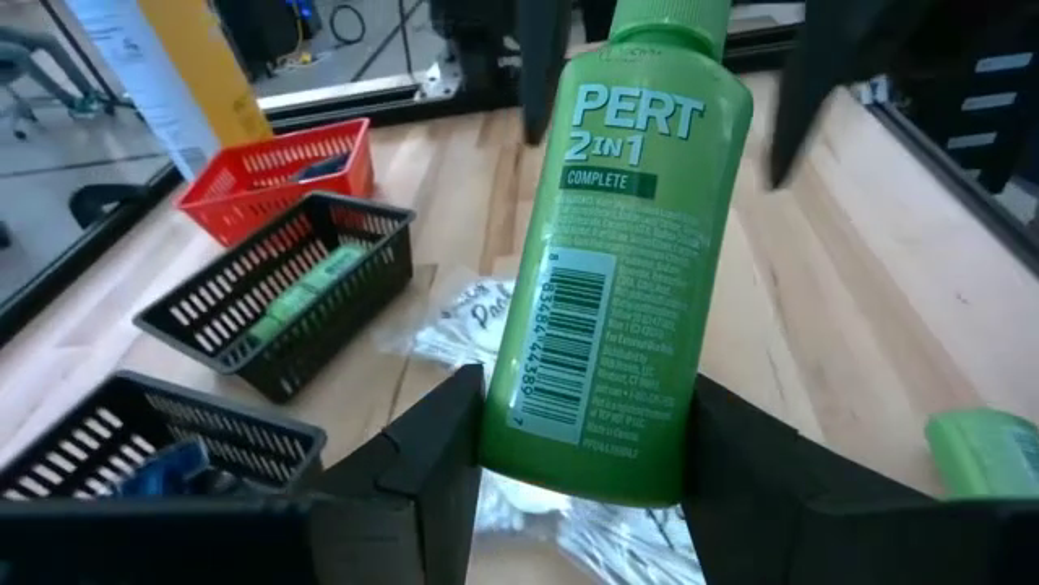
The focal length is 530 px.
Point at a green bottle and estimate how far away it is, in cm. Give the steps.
Pixel: (625, 259)
Opposite edges: (529, 226), (717, 260)
Apparent size = √((717 − 529)² + (260 − 226)²) = 191 px
Physical size ≈ 3.3 cm
Depth = focal length × physical size / apparent size = 530 × 3.3 / 191 = 9.2 cm
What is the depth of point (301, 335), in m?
0.302
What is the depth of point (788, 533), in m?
0.062
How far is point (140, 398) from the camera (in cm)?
28.4
